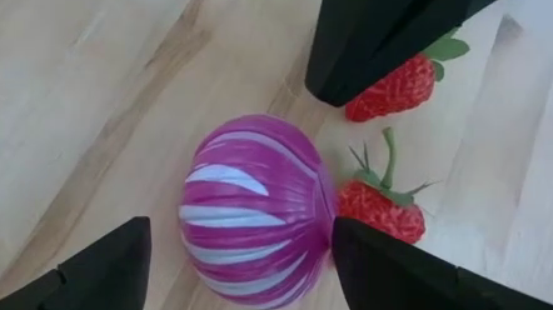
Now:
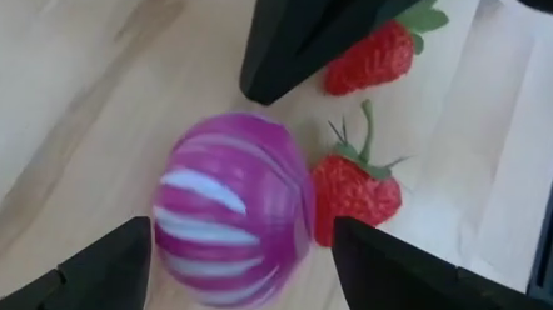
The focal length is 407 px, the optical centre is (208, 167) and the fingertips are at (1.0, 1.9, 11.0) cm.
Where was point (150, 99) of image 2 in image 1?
[177, 125]
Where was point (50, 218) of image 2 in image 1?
[81, 241]
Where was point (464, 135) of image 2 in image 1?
[487, 161]
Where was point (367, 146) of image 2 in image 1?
[389, 173]
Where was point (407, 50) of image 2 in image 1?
[428, 78]
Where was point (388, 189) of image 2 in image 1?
[411, 216]
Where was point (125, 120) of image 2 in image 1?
[153, 146]
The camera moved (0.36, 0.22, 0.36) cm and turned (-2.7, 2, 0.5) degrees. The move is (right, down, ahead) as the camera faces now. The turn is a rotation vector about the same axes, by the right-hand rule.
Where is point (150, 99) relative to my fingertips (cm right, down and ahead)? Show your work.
Same point in image 1: (177, 125)
Lens distortion: small
Corrected for the turn = (177, 125) rotated by (2.7, -2, -0.5) degrees = (162, 106)
Shift in x = 162 − 150 = 12 px
Pixels from centre = 162 − 208 = -46 px
Depth = (focal length × move right − pixels from centre × move ahead) ÷ shift = (407 × 0.36 − (-46) × 0.36) ÷ 12 = (146.52 − (-16.56)) ÷ 12 = 163.08 ÷ 12 = 13.6 cm
Right of the camera = (x − centre x) × depth ÷ focal length = (150 − 208) × 13.6 ÷ 407 = -1.9 cm
Down from the camera = (y − centre y) × depth ÷ focal length = (99 − 167) × 13.6 ÷ 407 = -2.3 cm
Offset = (right, down, depth) − fingertips = (-1.9, -2.3, 13.6) − (1.0, 1.9, 11.0) = (-2.9, -4.2, 2.6) cm
Is that point where the fingertips would close? no
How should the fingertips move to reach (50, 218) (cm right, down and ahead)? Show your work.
Same point in image 1: (81, 241)
Lens distortion: small
Corrected for the turn = (81, 241) rotated by (2.7, -2, -0.5) degrees = (67, 223)
Shift in x = 67 − 50 = 17 px
Pixels from centre = 67 − 208 = -141 px
Depth = (focal length × move right − pixels from centre × move ahead) ÷ shift = (407 × 0.36 − (-141) × 0.36) ÷ 17 = (146.52 − (-50.76)) ÷ 17 = 197.28 ÷ 17 = 11.6 cm
Right of the camera = (x − centre x) × depth ÷ focal length = (50 − 208) × 11.6 ÷ 407 = -4.5 cm
Down from the camera = (y − centre y) × depth ÷ focal length = (218 − 167) × 11.6 ÷ 407 = 1.5 cm
Offset = (right, down, depth) − fingertips = (-4.5, 1.5, 11.6) − (1.0, 1.9, 11.0) = (-5.5, -0.4, 0.6) cm
Is that point where the fingertips would close? no
